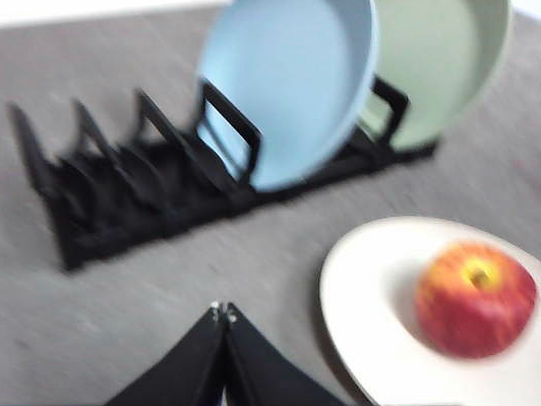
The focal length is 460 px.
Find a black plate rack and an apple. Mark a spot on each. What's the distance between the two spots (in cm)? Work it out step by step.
Black plate rack: pixel (167, 204), depth ≈ 38.9 cm
Apple: pixel (476, 295), depth ≈ 29.6 cm
Difference in the image plane ≈ 21.8 cm
Depth difference = 38.9 − 29.6 = 9.3 cm
Total distance = √(difference in the image plane² + depth difference²) = √(21.8² + 9.3²) = 23.7 cm
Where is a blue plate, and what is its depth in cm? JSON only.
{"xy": [291, 51], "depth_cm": 42.0}
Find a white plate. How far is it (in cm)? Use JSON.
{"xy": [372, 268], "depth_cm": 38.9}
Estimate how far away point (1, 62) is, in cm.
60.1
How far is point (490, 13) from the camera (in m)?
0.423
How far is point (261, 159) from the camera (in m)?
0.420
